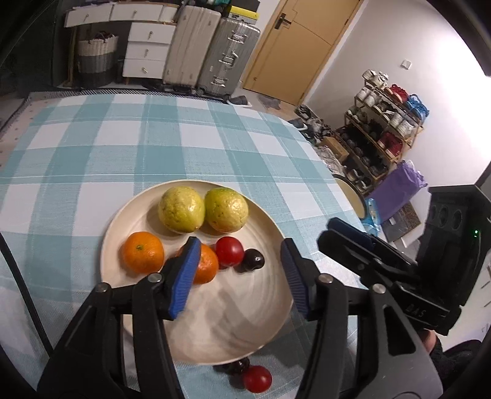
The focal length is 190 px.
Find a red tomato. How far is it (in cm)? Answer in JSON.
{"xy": [229, 249], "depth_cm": 17.8}
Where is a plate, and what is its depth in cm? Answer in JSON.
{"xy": [230, 316], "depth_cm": 15.8}
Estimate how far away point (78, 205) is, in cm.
16.0
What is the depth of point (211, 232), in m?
0.210
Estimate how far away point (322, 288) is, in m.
0.068
